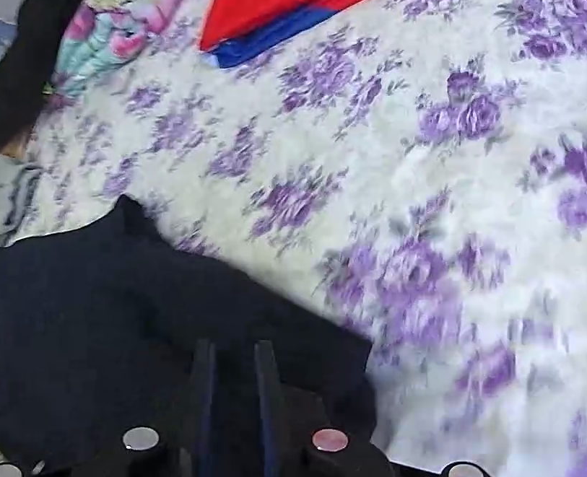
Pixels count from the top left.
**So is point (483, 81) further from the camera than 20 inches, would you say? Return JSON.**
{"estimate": false}

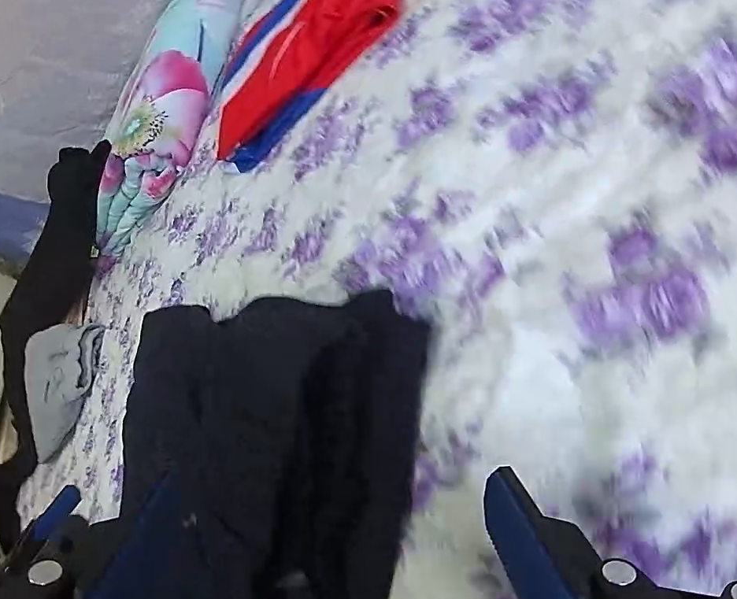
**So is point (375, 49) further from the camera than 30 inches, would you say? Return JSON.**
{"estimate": false}

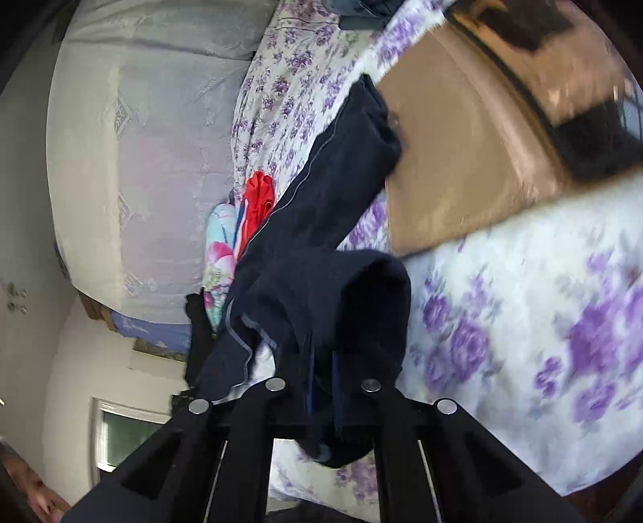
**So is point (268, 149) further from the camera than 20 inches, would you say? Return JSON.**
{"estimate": true}

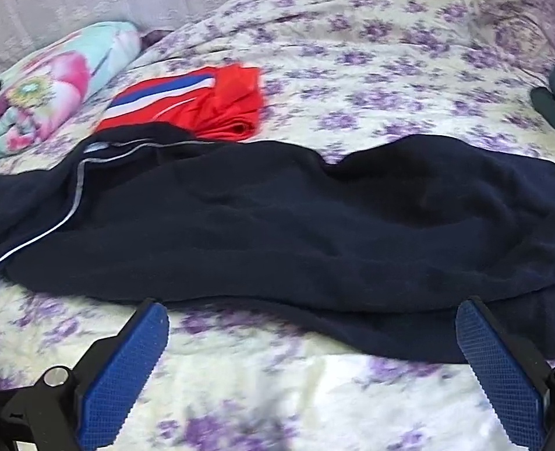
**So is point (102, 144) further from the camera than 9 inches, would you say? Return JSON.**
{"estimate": true}

